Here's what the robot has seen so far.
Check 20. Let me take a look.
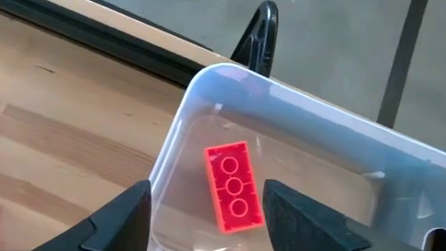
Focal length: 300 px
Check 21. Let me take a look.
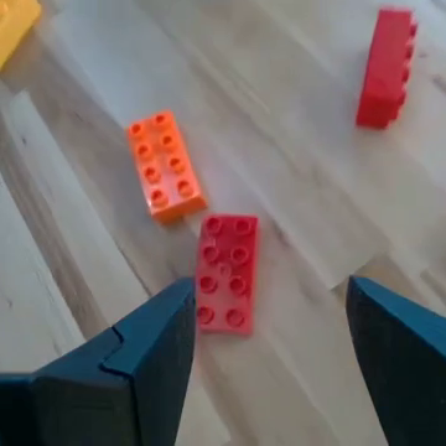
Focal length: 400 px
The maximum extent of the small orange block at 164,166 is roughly 2.6 in.
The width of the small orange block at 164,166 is 1.3 in.
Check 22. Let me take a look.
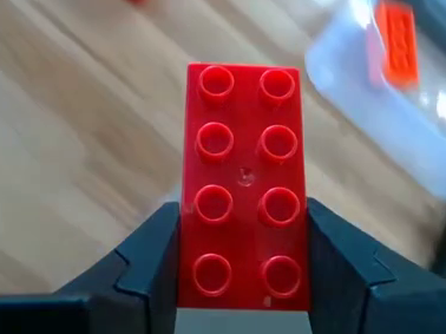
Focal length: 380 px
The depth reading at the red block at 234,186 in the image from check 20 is 9.1 in.
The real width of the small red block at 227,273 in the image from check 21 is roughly 1.2 in.
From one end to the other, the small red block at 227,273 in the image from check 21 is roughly 2.5 in.
